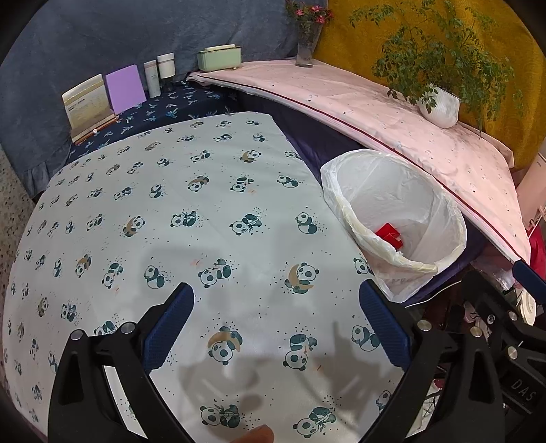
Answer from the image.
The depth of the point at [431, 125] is 0.500 meters.
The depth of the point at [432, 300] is 0.499 meters.
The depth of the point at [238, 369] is 0.151 meters.
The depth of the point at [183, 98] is 0.694 meters.
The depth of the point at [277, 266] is 0.218 meters.
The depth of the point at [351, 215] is 0.247 meters.
